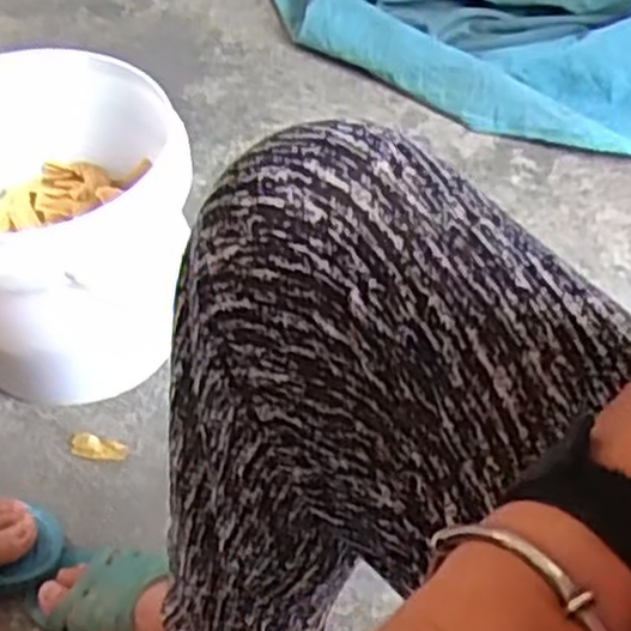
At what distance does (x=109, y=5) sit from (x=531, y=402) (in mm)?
1080

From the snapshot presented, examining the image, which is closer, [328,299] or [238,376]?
[328,299]

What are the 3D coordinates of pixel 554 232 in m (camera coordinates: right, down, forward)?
(0.258, -0.089, 1.005)

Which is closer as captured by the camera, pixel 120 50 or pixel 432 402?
pixel 432 402

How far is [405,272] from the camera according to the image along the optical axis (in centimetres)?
35.1

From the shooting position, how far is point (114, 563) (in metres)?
0.70

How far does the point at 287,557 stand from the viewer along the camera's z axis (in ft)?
1.59

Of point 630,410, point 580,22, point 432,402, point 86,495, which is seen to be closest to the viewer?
point 630,410

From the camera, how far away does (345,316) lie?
353mm

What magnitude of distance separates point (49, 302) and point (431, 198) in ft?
1.35

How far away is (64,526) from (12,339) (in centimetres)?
16.1

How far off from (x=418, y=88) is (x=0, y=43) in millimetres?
554

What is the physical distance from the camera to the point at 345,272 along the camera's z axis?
351 mm

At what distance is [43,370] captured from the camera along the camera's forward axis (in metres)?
0.79

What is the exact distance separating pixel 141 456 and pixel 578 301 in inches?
20.53

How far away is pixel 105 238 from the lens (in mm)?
715

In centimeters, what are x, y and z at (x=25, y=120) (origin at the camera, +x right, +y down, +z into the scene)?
(-27.2, -18.3, 86.0)

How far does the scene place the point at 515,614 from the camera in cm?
21.7

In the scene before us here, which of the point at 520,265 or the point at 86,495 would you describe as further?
the point at 86,495

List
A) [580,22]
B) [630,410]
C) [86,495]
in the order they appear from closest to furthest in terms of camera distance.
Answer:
[630,410] → [86,495] → [580,22]

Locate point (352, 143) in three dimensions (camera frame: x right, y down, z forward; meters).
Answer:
(0.014, -0.068, 0.365)

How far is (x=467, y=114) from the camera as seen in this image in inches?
43.95

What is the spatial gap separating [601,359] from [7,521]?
51.5cm
